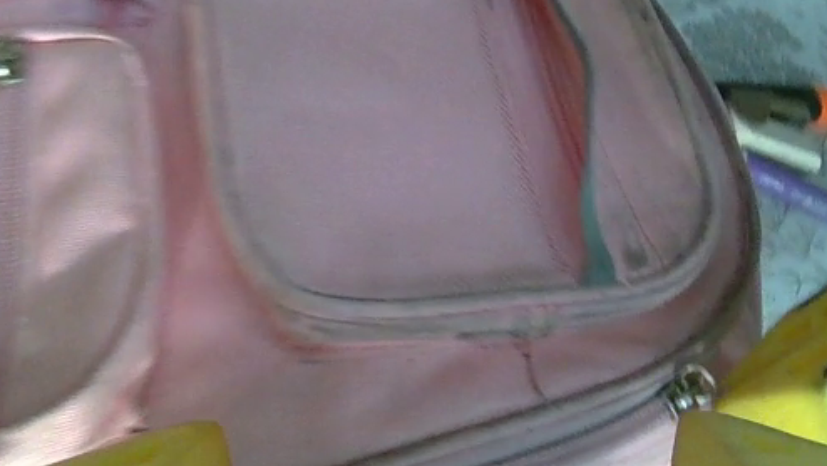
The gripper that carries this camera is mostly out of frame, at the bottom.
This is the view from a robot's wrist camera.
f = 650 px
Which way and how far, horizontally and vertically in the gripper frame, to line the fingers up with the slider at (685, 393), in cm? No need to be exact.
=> 6 to the right, then 4 down
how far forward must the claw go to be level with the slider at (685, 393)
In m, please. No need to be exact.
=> 0.06
